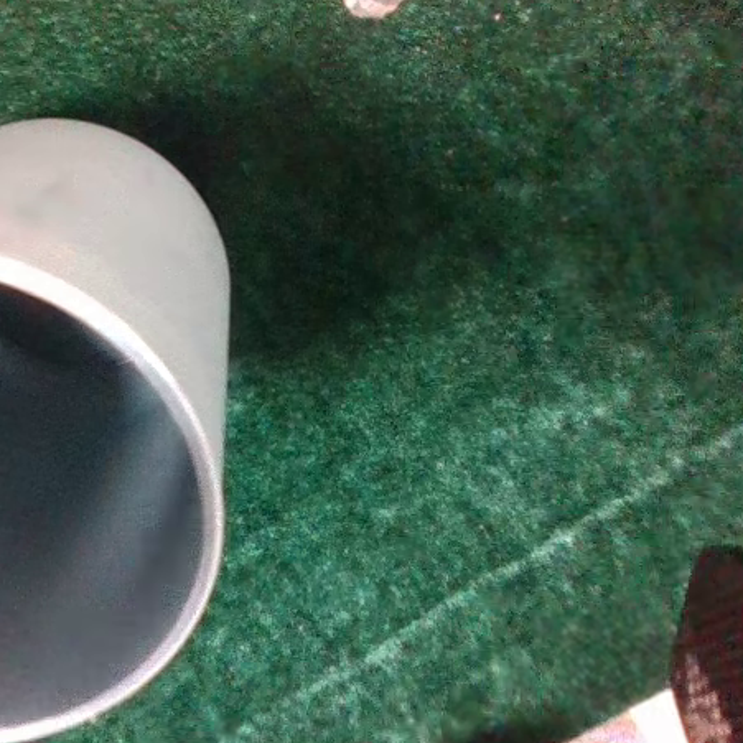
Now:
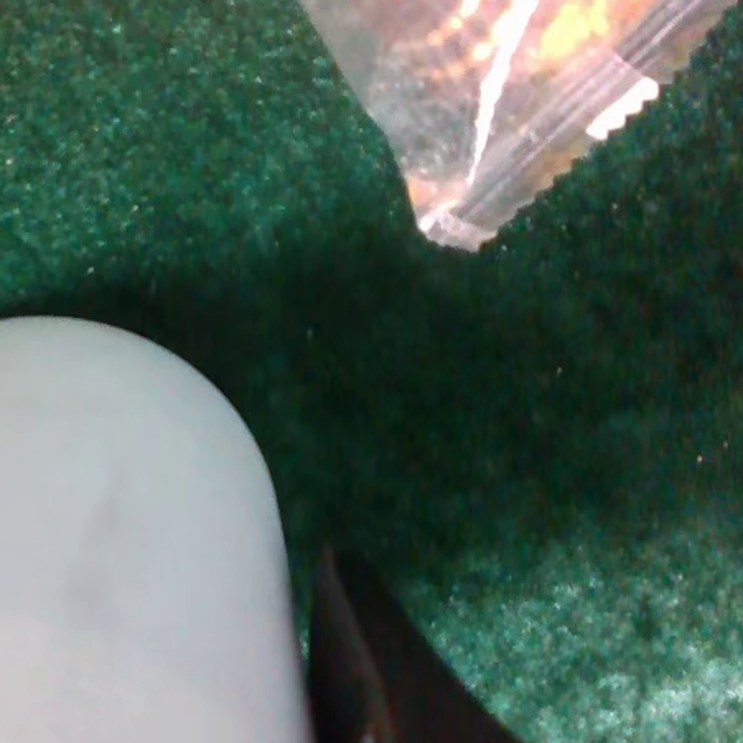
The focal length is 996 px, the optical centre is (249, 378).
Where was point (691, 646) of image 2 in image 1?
[562, 374]
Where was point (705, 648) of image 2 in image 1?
[573, 375]
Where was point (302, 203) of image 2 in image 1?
[269, 11]
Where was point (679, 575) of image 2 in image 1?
[550, 314]
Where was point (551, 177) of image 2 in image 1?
out of view
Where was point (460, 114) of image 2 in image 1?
out of view
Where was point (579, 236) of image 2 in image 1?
[472, 39]
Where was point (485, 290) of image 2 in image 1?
[404, 82]
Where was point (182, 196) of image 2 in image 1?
[179, 5]
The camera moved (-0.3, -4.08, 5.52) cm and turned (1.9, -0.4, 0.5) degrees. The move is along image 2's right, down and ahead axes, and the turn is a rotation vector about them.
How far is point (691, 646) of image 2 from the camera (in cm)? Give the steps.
Same point in image 1: (562, 374)
Lens distortion: small
Corrected for the turn = (562, 374) rotated by (-1.9, 0.4, -0.5) degrees = (570, 404)
Disparity in y = 404 - 646 = -242 px
Pixels from centre = 404 - 378 = 26 px
Depth = (focal length * move down - pixels from centre * move ahead) / disparity = (996 * (-4.08) - 26 * 5.52) / (-242) = (-4063.68 - 143.52) / (-242) = -4207.2 / (-242) = 17.4 cm
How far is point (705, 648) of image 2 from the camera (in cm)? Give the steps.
Same point in image 1: (573, 375)
Lens distortion: small
Corrected for the turn = (573, 375) rotated by (-1.9, 0.4, -0.5) degrees = (581, 405)
Disparity in y = 405 - 648 = -243 px
Pixels from centre = 405 - 378 = 27 px
Depth = (focal length * move down - pixels from centre * move ahead) / disparity = (996 * (-4.08) - 27 * 5.52) / (-243) = (-4063.68 - 149.04) / (-243) = -4212.72 / (-243) = 17.3 cm
